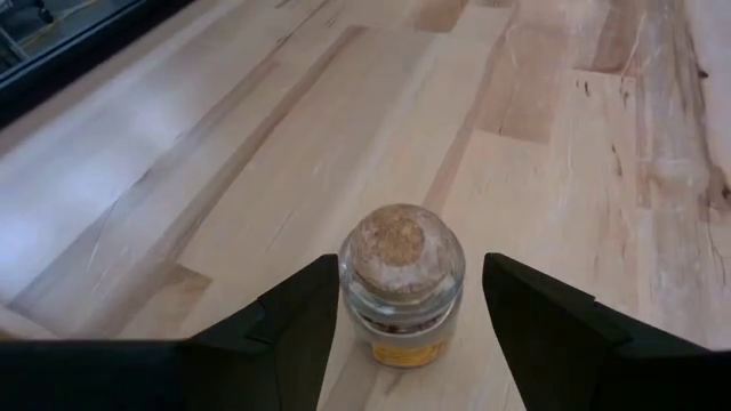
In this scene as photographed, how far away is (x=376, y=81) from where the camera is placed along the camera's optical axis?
0.26 metres

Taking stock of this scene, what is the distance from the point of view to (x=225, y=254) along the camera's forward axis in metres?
0.18

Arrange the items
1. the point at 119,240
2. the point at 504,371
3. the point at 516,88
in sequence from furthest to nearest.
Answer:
the point at 516,88 > the point at 119,240 > the point at 504,371

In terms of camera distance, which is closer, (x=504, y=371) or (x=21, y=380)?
(x=21, y=380)

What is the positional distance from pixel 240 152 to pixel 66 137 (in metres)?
0.13

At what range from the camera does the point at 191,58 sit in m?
0.31

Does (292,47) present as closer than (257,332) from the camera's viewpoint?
No

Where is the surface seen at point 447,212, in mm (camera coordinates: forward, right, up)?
(186, 40, -1)

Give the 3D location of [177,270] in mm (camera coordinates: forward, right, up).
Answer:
(176, -91, -29)

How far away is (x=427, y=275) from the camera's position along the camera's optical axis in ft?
0.36

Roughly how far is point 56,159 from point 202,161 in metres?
0.10

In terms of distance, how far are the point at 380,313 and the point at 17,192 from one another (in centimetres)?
24.4

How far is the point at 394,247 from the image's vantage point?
0.11 m

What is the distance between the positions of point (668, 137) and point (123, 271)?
0.30 m

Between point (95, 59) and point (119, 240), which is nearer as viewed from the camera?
point (119, 240)

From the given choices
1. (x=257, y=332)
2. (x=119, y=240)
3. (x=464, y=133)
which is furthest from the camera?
(x=464, y=133)

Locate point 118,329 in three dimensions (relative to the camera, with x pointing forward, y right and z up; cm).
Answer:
(15.9, -10.9, -5.2)

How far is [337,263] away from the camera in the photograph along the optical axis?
3.98 inches

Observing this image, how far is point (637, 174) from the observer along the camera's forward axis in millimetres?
191

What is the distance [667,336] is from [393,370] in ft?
0.32

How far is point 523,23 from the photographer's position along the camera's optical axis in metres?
0.30

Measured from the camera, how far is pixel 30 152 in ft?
0.80
